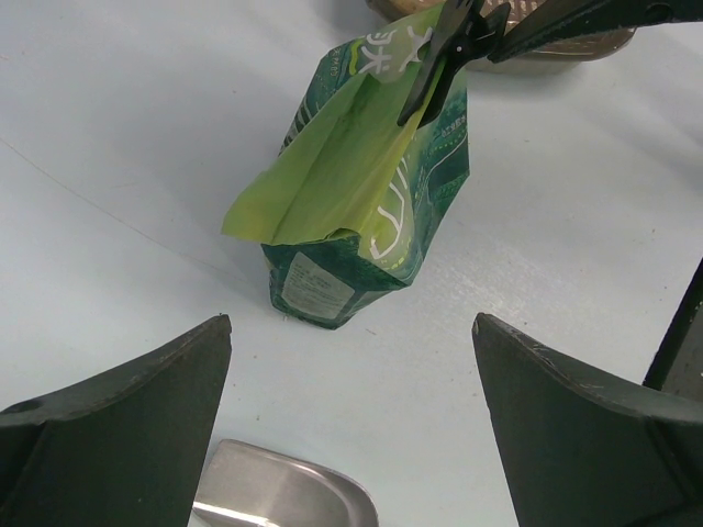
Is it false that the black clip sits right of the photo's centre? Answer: No.
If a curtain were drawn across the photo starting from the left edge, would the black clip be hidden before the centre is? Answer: No.
